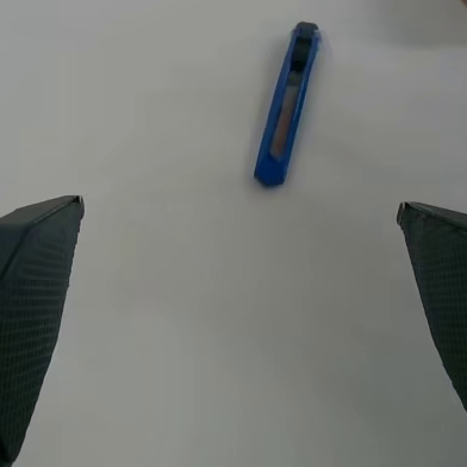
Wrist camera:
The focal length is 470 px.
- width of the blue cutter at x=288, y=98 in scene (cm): 1.4
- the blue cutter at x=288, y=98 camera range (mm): 229
